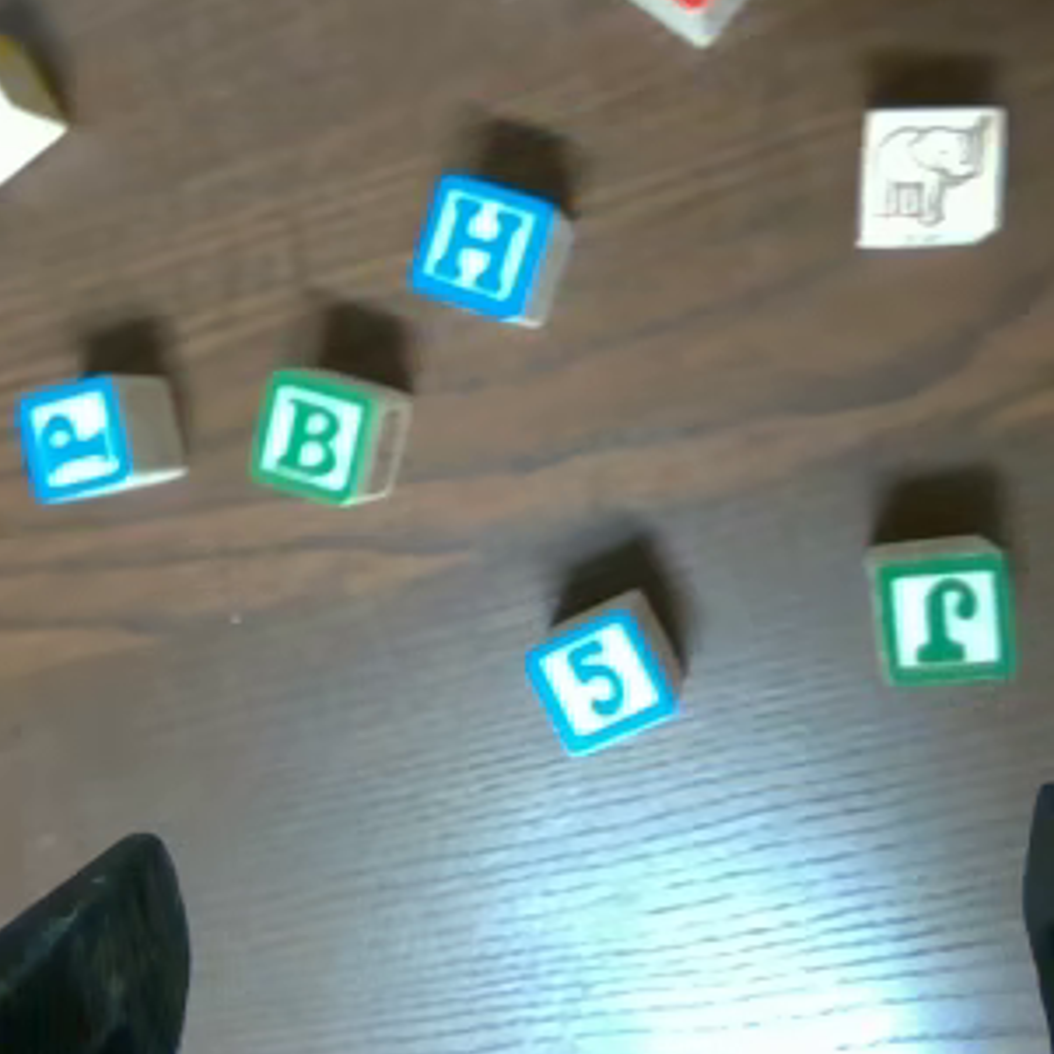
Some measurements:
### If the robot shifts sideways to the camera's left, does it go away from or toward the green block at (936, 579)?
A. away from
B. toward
A.

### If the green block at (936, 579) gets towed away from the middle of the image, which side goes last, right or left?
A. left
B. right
A.

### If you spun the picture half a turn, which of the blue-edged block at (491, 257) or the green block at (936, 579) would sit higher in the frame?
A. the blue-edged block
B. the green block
B.

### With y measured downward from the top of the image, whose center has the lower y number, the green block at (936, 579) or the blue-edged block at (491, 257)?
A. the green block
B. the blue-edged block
B.

